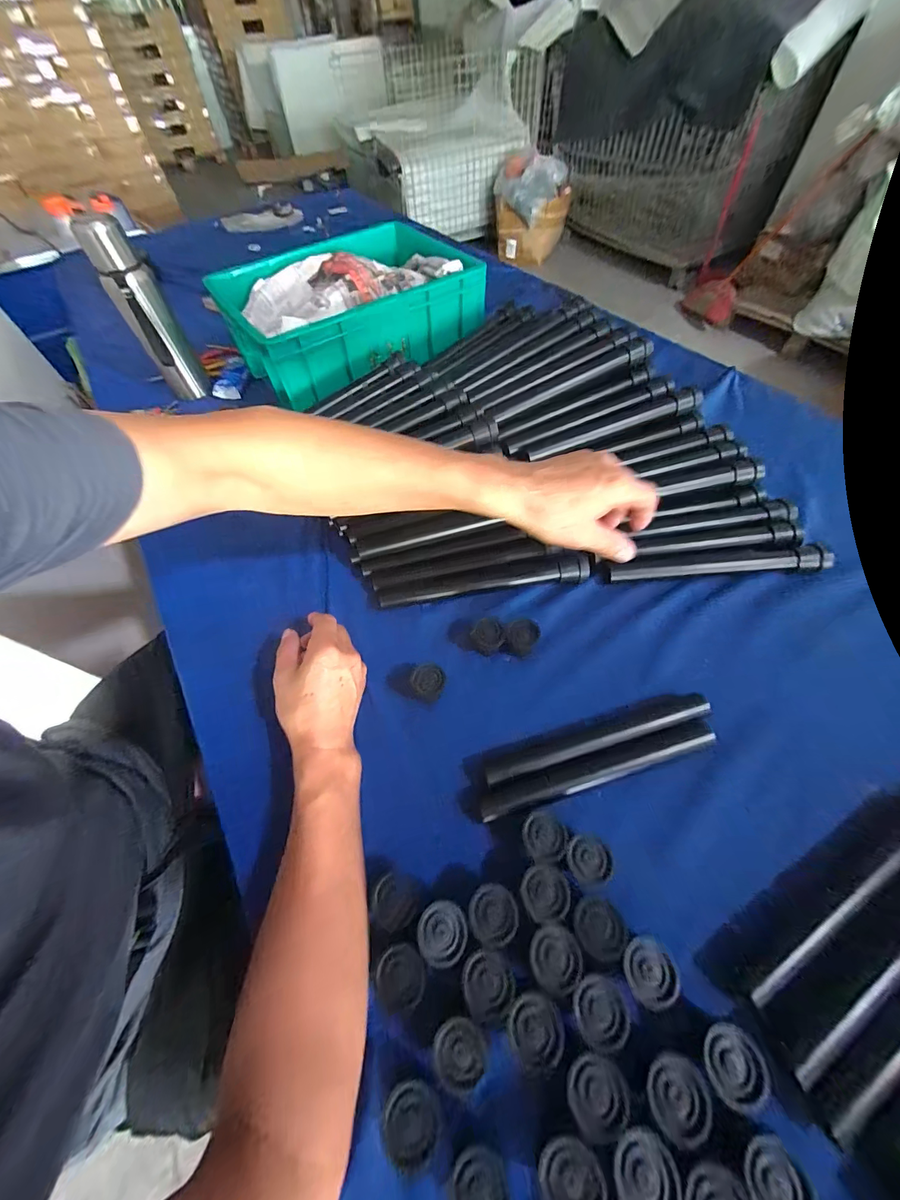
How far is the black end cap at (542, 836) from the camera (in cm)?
30.8
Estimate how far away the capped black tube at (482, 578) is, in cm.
45.7
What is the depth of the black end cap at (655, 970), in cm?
25.8
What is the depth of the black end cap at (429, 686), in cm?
38.9
